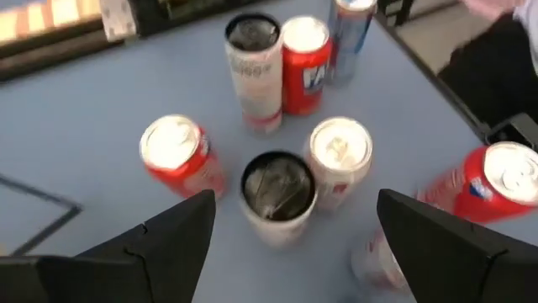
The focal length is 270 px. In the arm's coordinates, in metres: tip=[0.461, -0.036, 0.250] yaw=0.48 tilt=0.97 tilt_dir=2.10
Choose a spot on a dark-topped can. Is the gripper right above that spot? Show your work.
Dark-topped can: pixel (277, 193)
Spot straight below the gripper: (296, 294)
Error right in the picture ≈ -0.012 m
Error up in the picture ≈ 0.049 m
Picture right, in the arm's axes = (cos(yaw), sin(yaw)) = (cos(0.48), sin(0.48)) = (0.887, 0.462)
Picture up, in the arm's axes = (-sin(yaw), cos(yaw)) = (-0.462, 0.887)
Move = error right × picture right + error up × picture up = -0.012 × (0.887, 0.462) + 0.049 × (-0.462, 0.887) = (-0.033, 0.038) m
Target = tip + move = (0.461, -0.036) + (-0.033, 0.038) = (0.428, 0.002) m
Length of the move = √((-0.033)² + 0.038²) = 0.050 m
Lined up (within 0.02 m)? 0.050 ≥ 0.02, so no
